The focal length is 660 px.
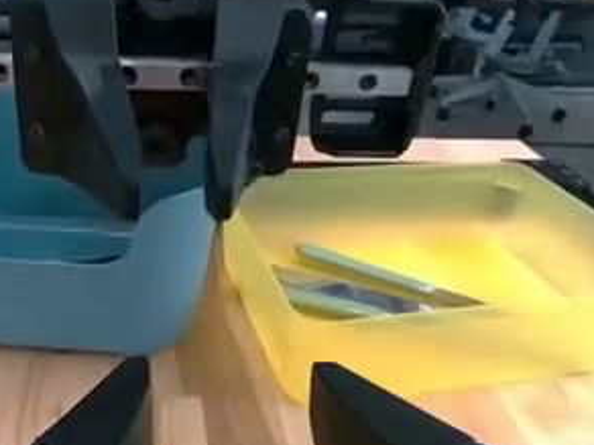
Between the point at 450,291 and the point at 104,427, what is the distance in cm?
45.5

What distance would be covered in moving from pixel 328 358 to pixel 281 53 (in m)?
0.198

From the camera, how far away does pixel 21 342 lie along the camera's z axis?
1.201 feet

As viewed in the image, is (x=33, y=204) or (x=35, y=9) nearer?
(x=35, y=9)

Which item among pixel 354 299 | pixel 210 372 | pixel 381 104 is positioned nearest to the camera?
pixel 381 104

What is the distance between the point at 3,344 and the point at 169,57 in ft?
0.782

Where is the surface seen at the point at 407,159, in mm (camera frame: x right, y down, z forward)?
(112, -65, 724)

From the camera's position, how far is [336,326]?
34.7 cm

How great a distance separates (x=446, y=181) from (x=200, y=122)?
376mm

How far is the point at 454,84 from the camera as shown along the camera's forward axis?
11.725 feet

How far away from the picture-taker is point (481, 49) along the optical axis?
11.284ft

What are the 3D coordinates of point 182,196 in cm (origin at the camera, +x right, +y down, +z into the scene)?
(-5.9, -1.3, 33.1)

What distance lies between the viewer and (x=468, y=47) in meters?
3.523

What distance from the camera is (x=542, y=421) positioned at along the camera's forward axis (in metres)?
0.400

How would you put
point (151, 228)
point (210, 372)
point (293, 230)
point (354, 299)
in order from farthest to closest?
point (293, 230)
point (354, 299)
point (210, 372)
point (151, 228)

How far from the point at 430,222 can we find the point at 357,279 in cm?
10.6

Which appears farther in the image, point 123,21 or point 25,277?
point 25,277

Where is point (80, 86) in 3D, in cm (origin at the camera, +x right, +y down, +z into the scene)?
(-5.8, -3.7, 17.3)

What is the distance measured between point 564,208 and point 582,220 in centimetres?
2.1

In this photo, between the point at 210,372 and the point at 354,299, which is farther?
the point at 354,299

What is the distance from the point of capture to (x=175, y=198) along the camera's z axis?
1.078 ft

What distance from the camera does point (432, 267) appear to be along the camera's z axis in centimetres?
53.8

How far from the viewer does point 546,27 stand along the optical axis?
129.33 inches
